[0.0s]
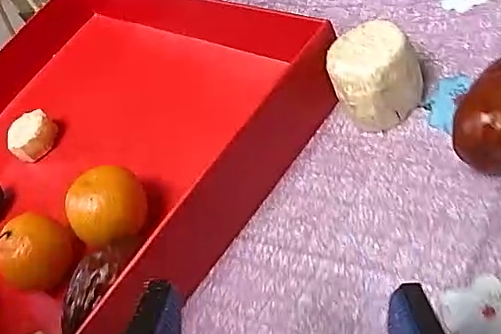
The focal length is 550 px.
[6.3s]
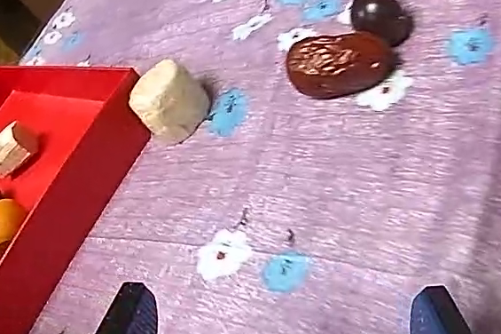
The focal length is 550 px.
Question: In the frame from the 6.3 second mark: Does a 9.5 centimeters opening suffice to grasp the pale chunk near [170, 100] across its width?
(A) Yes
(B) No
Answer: A

